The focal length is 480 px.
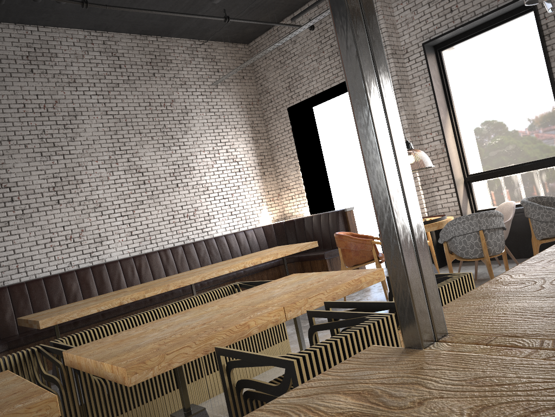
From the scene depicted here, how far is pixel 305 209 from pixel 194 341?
7294 mm

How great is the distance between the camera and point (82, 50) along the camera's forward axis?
797cm

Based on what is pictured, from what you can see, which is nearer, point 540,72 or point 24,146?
point 540,72

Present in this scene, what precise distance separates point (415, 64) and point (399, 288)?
723 cm

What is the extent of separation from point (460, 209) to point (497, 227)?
8.04ft

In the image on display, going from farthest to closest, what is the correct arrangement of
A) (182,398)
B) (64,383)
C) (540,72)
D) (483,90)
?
1. (483,90)
2. (540,72)
3. (64,383)
4. (182,398)

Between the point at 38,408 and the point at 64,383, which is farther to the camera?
the point at 64,383

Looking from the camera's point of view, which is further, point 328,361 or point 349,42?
point 328,361

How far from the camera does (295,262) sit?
8.66 metres

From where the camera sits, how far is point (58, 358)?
3.70m

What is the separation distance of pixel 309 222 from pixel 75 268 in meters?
4.08

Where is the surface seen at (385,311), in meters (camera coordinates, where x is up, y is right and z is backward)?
(-1.25, 1.20, -5.31)

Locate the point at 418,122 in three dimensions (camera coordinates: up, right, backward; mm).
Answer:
(1191, 2211, -7526)

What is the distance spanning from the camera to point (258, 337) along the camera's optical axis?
4170mm

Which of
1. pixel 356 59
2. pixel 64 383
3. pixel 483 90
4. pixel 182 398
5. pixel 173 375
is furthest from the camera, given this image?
pixel 483 90

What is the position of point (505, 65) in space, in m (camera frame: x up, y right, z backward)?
(1.85, 3.19, -6.72)

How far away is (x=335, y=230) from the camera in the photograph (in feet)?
27.8

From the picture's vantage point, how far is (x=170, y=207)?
8.53 meters

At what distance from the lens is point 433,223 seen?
577cm

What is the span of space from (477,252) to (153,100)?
20.3 feet

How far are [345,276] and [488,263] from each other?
76.8 inches

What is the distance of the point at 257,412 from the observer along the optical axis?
0.69 meters

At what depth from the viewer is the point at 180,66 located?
915 cm
